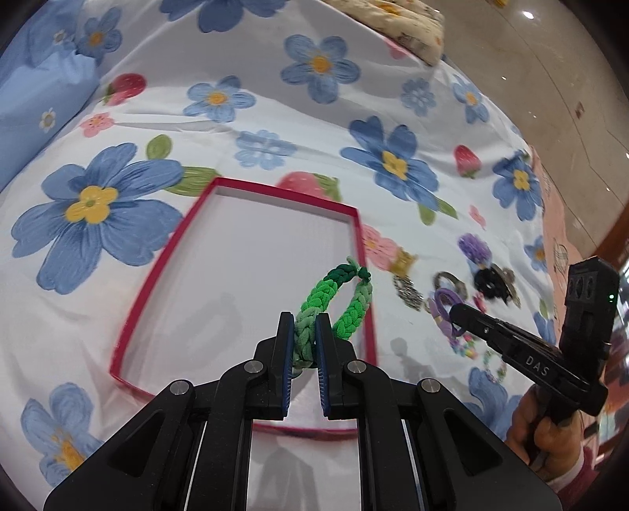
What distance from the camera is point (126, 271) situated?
0.659 feet

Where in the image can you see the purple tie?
[442,311]

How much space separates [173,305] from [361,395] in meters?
0.200

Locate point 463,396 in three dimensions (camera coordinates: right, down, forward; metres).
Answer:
(0.187, 0.160, 0.203)

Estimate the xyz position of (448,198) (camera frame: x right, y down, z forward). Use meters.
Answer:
(0.388, -0.161, 0.550)

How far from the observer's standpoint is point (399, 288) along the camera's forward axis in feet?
0.993

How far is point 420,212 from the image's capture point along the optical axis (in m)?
0.438

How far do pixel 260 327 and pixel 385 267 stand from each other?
0.192 metres

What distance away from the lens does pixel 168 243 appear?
0.222m

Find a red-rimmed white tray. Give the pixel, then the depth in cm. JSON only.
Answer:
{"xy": [165, 267], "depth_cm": 21.8}

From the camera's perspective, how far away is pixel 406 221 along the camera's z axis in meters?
0.401

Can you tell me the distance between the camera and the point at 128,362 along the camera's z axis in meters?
0.149

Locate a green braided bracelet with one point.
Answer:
[338,299]

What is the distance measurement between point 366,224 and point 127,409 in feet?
1.242

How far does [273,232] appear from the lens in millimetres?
306

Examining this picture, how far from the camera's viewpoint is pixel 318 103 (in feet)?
1.484

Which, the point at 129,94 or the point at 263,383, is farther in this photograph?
the point at 129,94

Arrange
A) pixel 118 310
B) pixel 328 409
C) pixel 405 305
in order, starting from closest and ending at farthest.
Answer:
pixel 328 409, pixel 118 310, pixel 405 305

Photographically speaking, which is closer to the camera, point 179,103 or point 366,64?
point 179,103

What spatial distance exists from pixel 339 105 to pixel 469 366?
549 mm
